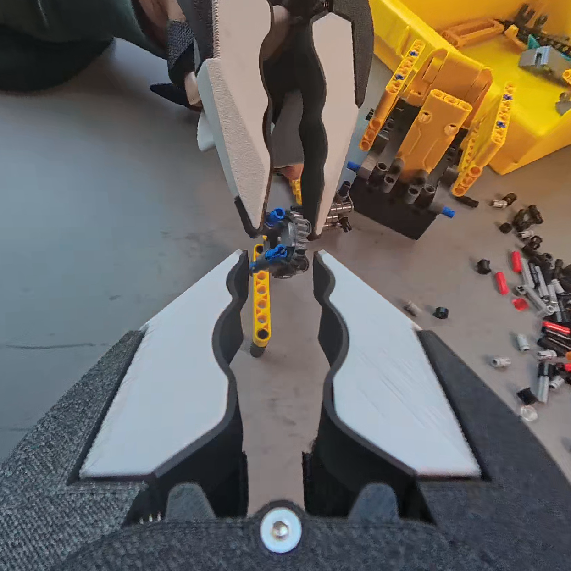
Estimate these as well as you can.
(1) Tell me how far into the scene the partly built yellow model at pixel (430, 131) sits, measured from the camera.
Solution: 0.209 m.
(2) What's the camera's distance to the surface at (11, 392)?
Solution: 0.164 m.
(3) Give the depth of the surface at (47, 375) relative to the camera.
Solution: 0.169 m.
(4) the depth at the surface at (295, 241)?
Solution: 0.146 m.
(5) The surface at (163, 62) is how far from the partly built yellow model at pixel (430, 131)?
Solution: 0.221 m.
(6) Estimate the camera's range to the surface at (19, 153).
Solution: 0.227 m.
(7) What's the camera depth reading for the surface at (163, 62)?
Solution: 0.299 m.
